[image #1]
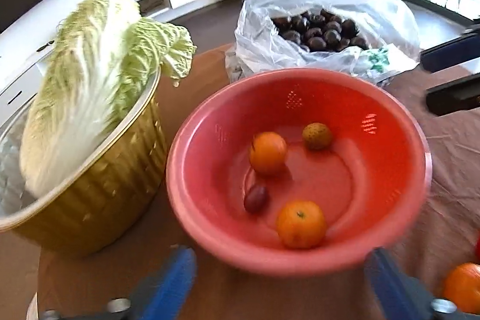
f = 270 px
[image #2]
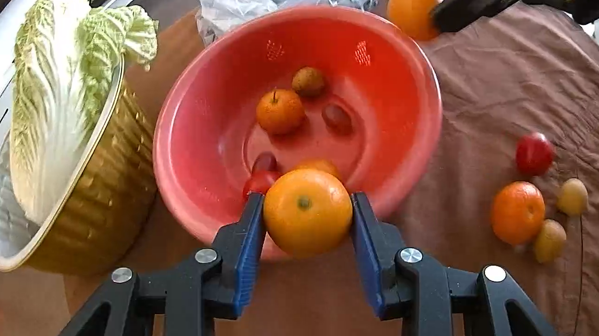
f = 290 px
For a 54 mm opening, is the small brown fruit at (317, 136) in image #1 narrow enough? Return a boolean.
True
